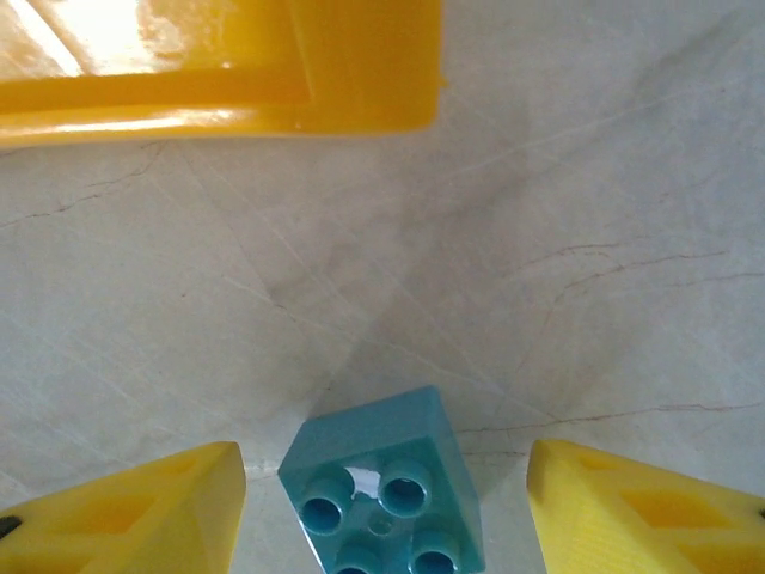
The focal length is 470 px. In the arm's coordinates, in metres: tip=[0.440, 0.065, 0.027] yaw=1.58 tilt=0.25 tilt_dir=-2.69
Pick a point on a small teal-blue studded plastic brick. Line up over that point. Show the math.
Small teal-blue studded plastic brick: at (380, 459)
Going straight down, the gripper lands at: (384, 465)
Offset right in the image ≈ -0.001 m
Offset up in the image ≈ 0.005 m
Image right, in the arm's axes = (cos(yaw), sin(yaw)) = (cos(1.58), sin(1.58)) = (-0.009, 1.000)
Image up, in the arm's axes = (-sin(yaw), cos(yaw)) = (-1.000, -0.009)
Move = offset right × image right + offset up × image up = -0.001 × (-0.009, 1.000) + 0.005 × (-1.000, -0.009) = (-0.005, -0.001) m
Target = tip + move = (0.440, 0.065) + (-0.005, -0.001) = (0.435, 0.064) m
Length of the move = √((-0.005)² + (-0.001)²) = 0.005 m
Lined up before moving (within 0.02 m)? 0.005 < 0.02, so yes
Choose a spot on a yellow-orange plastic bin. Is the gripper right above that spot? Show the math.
Yellow-orange plastic bin: at (360, 84)
Going straight down, the gripper lands at: (384, 465)
Offset right in the image ≈ 0.000 m
Offset up in the image ≈ 0.066 m
Image right, in the arm's axes = (cos(yaw), sin(yaw)) = (cos(1.58), sin(1.58)) = (-0.009, 1.000)
Image up, in the arm's axes = (-sin(yaw), cos(yaw)) = (-1.000, -0.009)
Move = offset right × image right + offset up × image up = 0.000 × (-0.009, 1.000) + 0.066 × (-1.000, -0.009) = (-0.066, -0.001) m
Target = tip + move = (0.440, 0.065) + (-0.066, -0.001) = (0.374, 0.064) m
Length of the move = √((-0.066)² + (-0.001)²) = 0.066 m
Lined up (within 0.02 m)? 0.066 ≥ 0.02, so no
